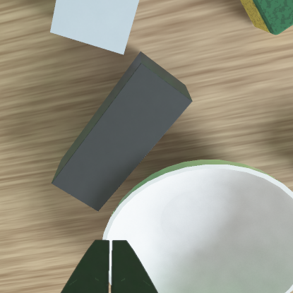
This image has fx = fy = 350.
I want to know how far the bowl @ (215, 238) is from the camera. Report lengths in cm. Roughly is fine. 30 centimetres.
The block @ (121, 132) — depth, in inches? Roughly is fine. 9 inches.
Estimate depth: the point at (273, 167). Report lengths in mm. 273 millimetres.
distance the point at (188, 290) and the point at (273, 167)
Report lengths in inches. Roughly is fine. 5 inches.
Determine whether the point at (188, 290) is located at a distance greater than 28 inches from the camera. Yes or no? No.
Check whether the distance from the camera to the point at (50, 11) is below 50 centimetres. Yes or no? Yes.
